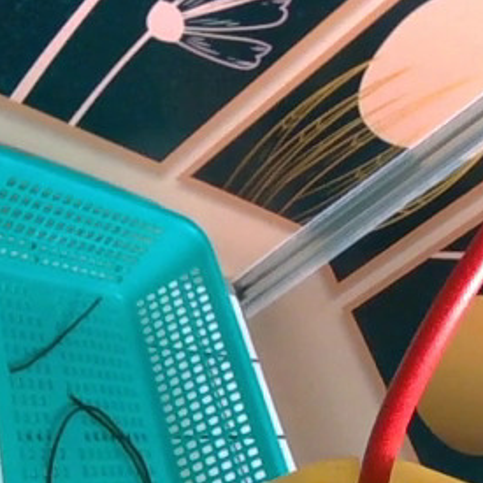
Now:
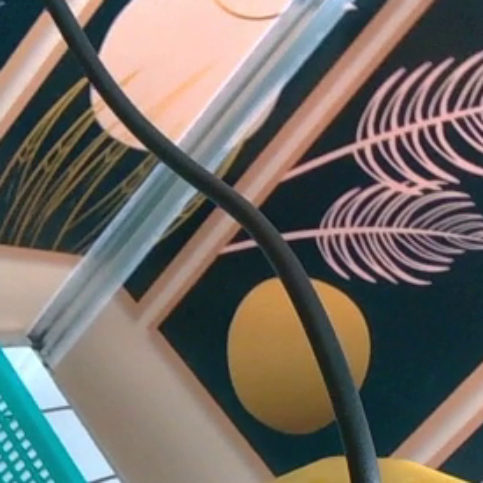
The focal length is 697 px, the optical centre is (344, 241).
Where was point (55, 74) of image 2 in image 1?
[338, 57]
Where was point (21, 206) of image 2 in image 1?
[269, 168]
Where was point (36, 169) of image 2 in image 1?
[292, 138]
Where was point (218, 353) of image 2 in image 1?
[401, 351]
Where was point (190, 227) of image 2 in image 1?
[408, 225]
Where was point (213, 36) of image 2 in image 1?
out of view
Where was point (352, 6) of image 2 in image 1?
out of view
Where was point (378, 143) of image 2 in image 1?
out of view
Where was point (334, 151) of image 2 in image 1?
out of view
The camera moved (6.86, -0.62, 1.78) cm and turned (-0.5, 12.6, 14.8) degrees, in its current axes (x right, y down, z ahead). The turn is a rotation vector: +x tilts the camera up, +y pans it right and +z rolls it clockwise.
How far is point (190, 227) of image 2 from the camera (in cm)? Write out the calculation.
Match in image 1: (408, 225)
Lens distortion: small
Without the rotation = (408, 225) rotated by (0.5, -12.6, -14.8) degrees = (249, 223)
Shift in x = 249 - 190 = 59 px
Pixels from centre = 249 - 344 = -95 px
Depth = (focal length * move right - pixels from centre * move ahead) / shift = (697 * 6.86 - (-95) * 1.78) / 59 = (4781.42 - (-169.1)) / 59 = 4950.52 / 59 = 83.9 cm
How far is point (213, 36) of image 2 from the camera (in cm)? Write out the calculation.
Match in image 1: out of view, so can't triangulate
Depth ~ 74.3 cm
